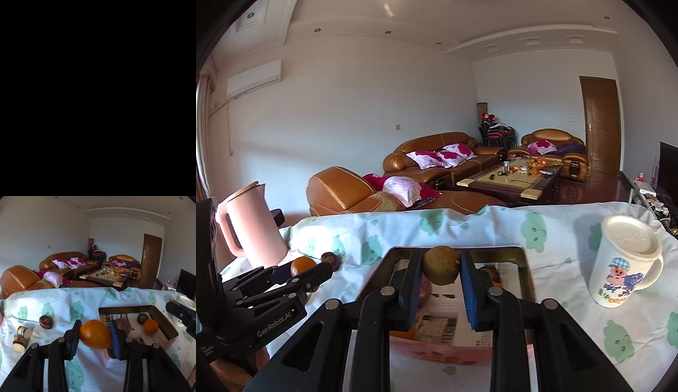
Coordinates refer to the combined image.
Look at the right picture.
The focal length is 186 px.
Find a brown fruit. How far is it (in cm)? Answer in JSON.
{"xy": [440, 264], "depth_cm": 11.0}
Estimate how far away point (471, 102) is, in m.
3.874
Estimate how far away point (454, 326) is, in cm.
18.5
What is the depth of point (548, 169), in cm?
175.7
